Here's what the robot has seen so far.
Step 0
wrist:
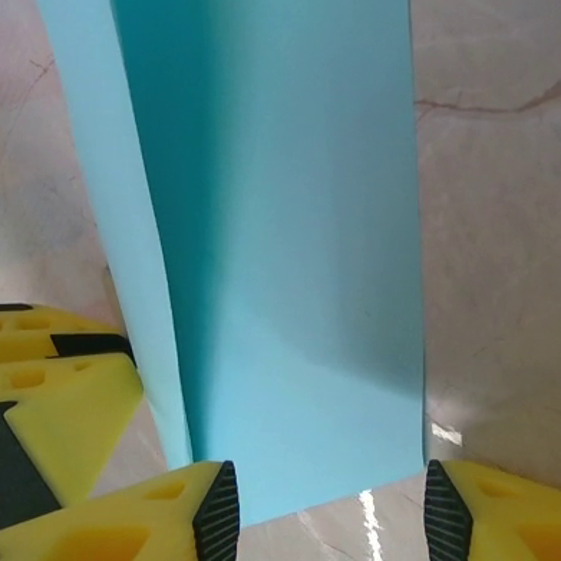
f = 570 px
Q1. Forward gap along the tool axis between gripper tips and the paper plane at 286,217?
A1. 0.024 m

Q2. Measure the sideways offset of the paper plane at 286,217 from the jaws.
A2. Left 0.008 m

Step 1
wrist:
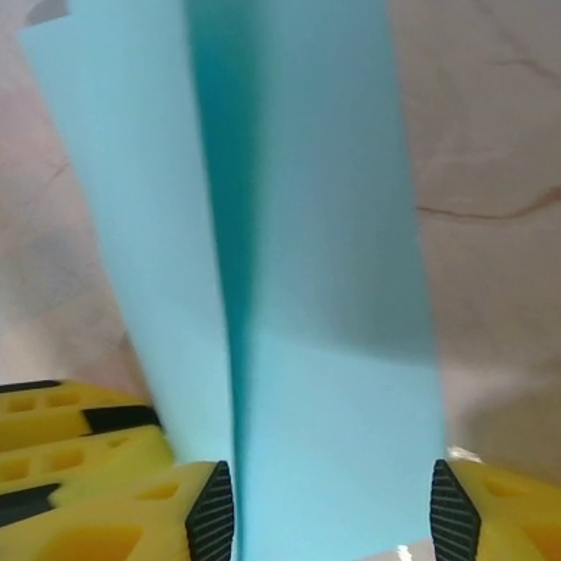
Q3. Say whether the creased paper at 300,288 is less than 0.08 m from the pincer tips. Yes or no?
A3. Yes

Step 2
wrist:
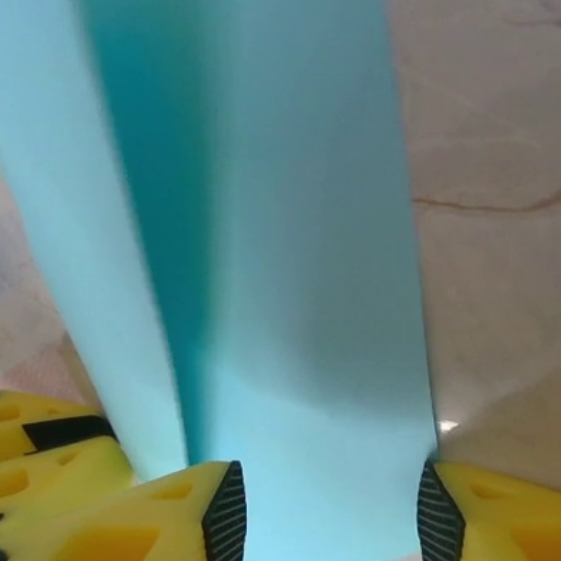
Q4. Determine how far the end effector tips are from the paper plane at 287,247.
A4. 0.041 m

